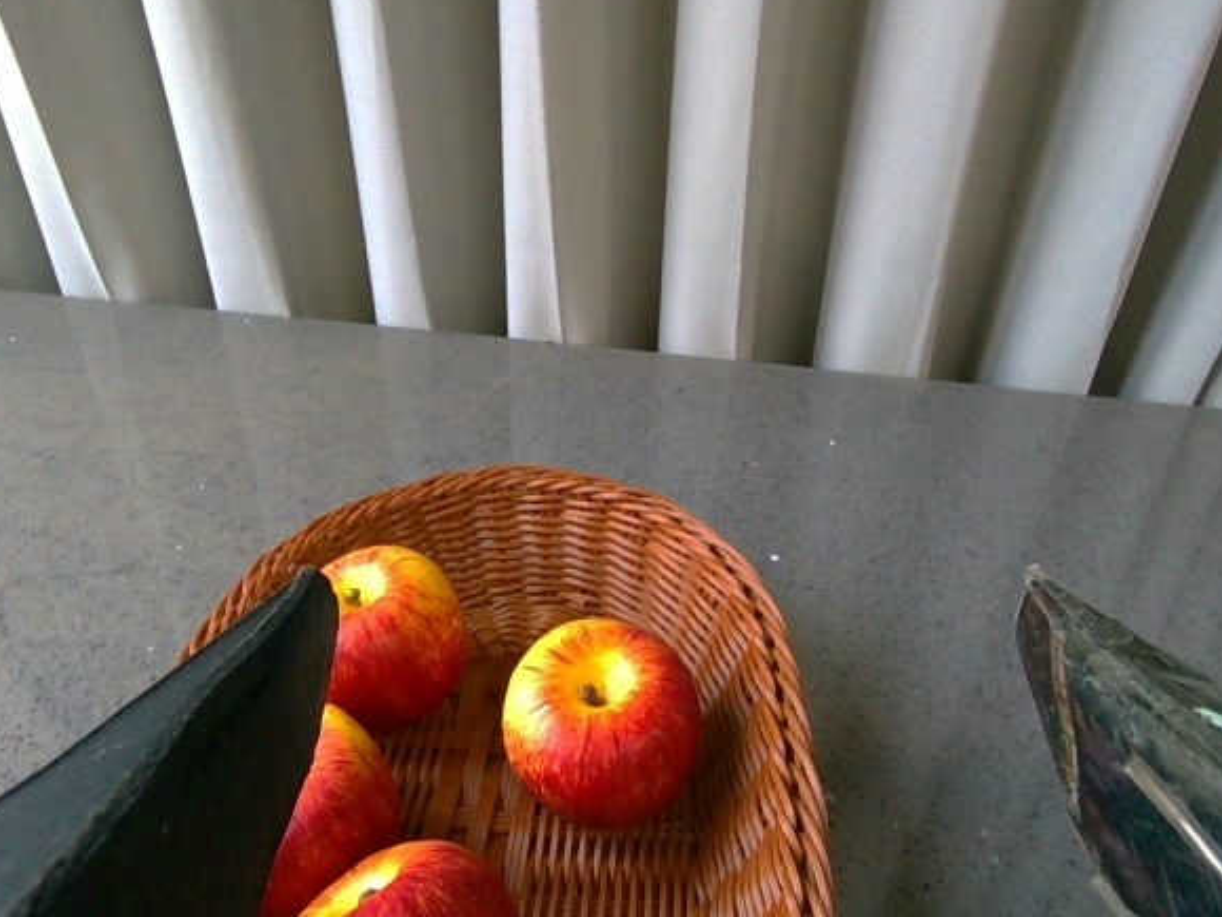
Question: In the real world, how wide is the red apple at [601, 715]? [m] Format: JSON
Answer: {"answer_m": 0.070}

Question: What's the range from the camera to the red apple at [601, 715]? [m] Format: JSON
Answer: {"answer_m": 0.284}

